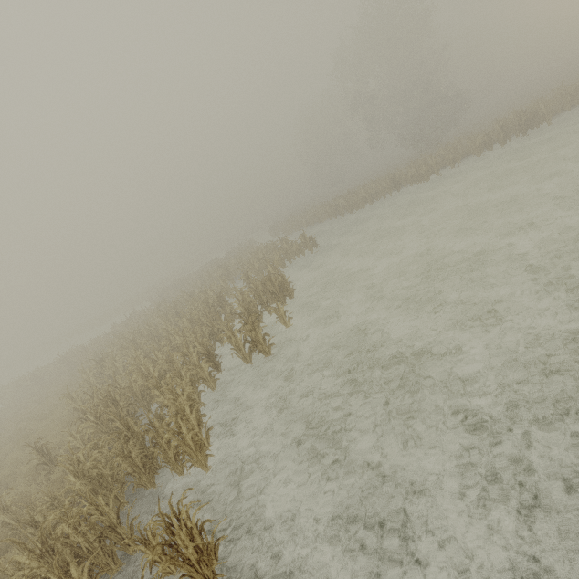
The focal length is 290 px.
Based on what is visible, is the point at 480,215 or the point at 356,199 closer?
the point at 480,215

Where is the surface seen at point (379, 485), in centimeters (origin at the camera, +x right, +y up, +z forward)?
(151, -329, 490)

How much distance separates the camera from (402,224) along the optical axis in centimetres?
1747

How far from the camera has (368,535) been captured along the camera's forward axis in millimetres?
4326

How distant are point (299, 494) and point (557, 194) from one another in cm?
1387

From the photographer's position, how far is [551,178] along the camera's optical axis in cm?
1279

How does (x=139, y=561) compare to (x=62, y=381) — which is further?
(x=62, y=381)

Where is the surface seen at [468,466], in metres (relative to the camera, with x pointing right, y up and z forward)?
(2.78, -2.75, 4.52)

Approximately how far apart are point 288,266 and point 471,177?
13.6 meters

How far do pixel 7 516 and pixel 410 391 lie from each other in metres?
10.4

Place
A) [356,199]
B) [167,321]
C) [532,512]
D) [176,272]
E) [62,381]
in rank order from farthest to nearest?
[176,272], [356,199], [62,381], [167,321], [532,512]

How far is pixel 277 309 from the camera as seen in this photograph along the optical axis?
11626mm

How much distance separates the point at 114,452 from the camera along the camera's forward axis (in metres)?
7.30

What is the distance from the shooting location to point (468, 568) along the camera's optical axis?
3.54m

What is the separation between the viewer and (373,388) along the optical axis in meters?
6.95

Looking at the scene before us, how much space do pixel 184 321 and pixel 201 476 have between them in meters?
8.82

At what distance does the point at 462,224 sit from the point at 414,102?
102 feet

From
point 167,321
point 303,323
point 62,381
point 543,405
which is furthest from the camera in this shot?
point 62,381

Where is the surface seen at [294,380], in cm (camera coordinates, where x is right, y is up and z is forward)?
(15, -272, 873)

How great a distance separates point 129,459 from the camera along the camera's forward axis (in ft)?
22.9

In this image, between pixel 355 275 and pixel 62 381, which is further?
pixel 62 381
